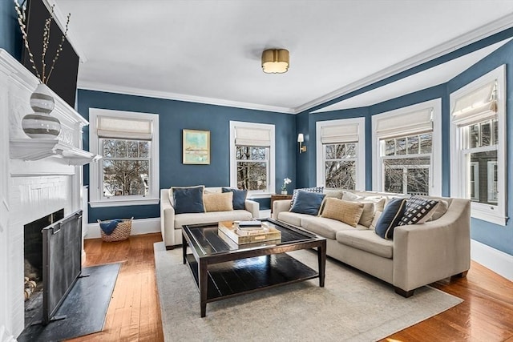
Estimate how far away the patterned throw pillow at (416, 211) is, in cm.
240.2
